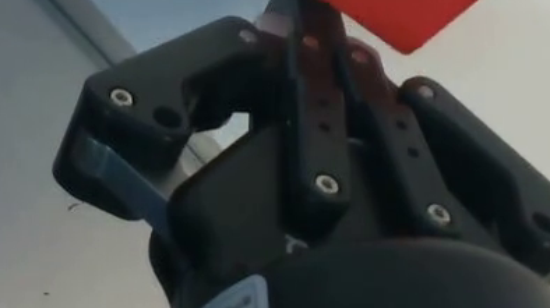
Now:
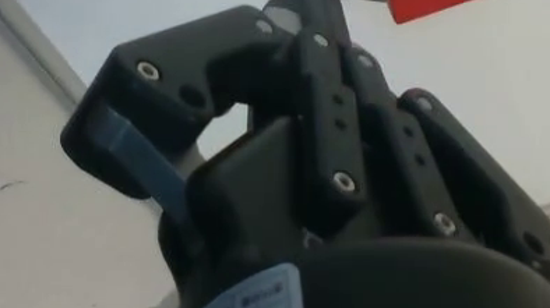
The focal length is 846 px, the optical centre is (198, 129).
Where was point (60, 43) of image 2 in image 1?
[108, 9]
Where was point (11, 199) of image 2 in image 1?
[83, 222]
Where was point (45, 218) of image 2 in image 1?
[127, 245]
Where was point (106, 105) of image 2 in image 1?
moved
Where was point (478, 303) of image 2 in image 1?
on the gripper
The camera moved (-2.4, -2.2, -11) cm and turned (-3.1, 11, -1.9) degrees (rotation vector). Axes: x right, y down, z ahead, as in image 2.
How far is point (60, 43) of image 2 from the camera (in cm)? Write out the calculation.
In image 1: (108, 9)
Lens distortion: small
With the camera's turn undone = (108, 9) rotated by (3.1, -11, 1.9) degrees = (-58, -50)
Disparity in x = -58 − 60 = -118 px
Pixels from centre = -58 − 198 = -256 px
Depth = (focal length × move right − pixels from centre × move ahead) ÷ disparity = (846 × (-2.4) − (-256) × (-11)) ÷ (-118) = (-2030.4 − 2816) ÷ (-118) = -4846.4 ÷ (-118) = 41.1 cm
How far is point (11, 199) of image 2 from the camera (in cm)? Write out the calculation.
In image 1: (83, 222)
Lens distortion: small
With the camera's turn undone = (83, 222) rotated by (3.1, -11, 1.9) degrees = (-91, 172)
Disparity in x = -91 − 11 = -102 px
Pixels from centre = -91 − 198 = -289 px
Depth = (focal length × move right − pixels from centre × move ahead) ÷ disparity = (846 × (-2.4) − (-289) × (-11)) ÷ (-102) = (-2030.4 − 3179) ÷ (-102) = -5209.4 ÷ (-102) = 51.1 cm
